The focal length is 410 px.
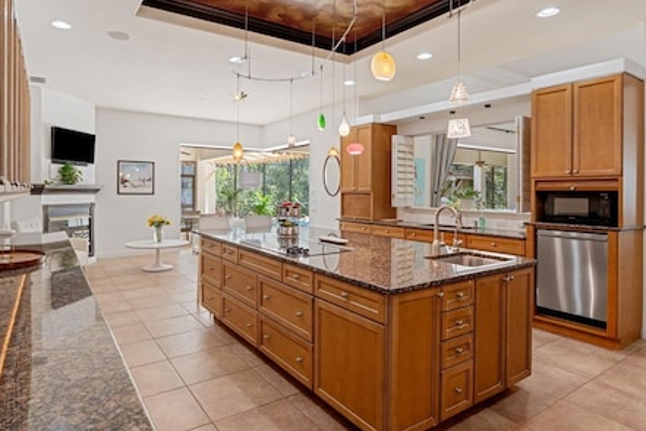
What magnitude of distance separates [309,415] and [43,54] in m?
4.67

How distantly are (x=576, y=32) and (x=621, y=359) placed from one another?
2957 mm

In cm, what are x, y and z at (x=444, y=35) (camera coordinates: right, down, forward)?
(119, -178, 394)

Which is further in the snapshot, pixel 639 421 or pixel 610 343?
pixel 610 343

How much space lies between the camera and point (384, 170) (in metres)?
6.01

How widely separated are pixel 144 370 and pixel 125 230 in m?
5.42

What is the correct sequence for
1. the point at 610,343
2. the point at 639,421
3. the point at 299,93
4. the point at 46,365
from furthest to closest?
the point at 299,93, the point at 610,343, the point at 639,421, the point at 46,365

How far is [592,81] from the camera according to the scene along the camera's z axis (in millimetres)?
3564

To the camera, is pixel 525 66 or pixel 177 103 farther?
pixel 177 103

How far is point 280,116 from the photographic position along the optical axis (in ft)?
27.0

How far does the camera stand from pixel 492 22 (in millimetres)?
3638

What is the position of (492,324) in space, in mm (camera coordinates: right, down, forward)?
(979, 625, 2459)

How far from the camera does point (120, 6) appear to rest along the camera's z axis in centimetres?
313

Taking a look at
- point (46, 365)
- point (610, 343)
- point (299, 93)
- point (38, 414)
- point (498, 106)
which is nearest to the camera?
point (38, 414)

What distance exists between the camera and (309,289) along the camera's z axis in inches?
96.8

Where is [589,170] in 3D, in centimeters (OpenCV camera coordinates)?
(231, -40, 363)

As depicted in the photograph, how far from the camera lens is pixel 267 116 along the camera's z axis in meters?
8.20

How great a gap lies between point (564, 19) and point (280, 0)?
8.42 feet

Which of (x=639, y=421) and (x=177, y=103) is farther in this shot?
(x=177, y=103)

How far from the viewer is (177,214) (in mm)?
8277

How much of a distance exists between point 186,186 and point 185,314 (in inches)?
216

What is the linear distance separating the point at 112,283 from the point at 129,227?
2590 mm

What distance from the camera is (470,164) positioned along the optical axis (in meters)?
5.20
